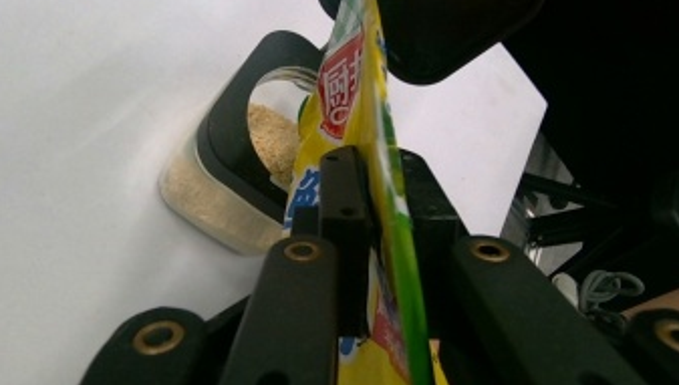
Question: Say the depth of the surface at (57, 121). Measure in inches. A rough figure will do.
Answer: 8

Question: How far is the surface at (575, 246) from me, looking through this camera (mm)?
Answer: 1582

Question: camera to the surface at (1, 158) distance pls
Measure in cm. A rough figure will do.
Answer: 18

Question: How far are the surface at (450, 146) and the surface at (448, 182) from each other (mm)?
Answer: 32

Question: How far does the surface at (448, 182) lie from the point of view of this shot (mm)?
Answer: 344

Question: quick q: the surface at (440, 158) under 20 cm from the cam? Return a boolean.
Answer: false

